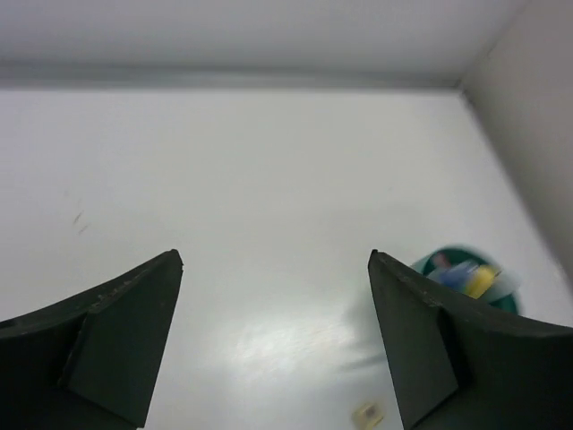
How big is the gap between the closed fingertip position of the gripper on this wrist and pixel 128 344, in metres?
0.065

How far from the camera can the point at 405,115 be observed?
70.2cm

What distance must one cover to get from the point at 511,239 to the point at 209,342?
0.549m

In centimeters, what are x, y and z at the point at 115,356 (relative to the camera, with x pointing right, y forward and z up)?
(-4.7, 9.4, -3.8)

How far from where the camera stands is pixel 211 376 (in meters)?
0.405

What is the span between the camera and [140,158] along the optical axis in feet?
1.659

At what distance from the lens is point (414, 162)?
650 mm

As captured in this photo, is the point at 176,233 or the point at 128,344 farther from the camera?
the point at 176,233

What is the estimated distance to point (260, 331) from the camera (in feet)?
1.451

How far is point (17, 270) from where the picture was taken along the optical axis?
1.315 feet

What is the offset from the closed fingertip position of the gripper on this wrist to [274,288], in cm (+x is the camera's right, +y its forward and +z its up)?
(-1.4, 32.2, -8.0)

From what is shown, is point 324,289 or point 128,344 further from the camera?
point 324,289

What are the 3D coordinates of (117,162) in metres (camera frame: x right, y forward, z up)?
(-0.244, 0.494, 0.075)

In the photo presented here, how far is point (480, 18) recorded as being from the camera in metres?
0.690

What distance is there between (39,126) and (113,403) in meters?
0.527

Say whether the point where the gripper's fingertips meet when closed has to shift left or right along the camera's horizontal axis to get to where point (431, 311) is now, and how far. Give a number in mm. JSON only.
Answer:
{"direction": "right", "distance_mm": 42}

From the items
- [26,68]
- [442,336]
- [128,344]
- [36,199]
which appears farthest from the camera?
[26,68]

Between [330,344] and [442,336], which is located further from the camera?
[330,344]

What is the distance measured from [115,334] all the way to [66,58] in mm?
605

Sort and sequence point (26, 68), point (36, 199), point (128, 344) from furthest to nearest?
point (26, 68)
point (36, 199)
point (128, 344)

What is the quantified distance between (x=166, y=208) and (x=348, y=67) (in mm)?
470

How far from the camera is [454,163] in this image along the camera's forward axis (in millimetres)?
678

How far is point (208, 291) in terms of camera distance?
0.447 m

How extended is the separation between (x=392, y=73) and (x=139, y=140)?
54.4cm

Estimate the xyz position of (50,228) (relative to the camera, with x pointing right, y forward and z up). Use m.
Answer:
(-0.296, 0.430, -0.016)

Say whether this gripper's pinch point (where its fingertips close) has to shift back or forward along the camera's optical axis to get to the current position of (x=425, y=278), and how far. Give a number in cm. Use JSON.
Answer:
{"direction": "back", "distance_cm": 4.0}

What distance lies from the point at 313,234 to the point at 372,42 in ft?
1.349
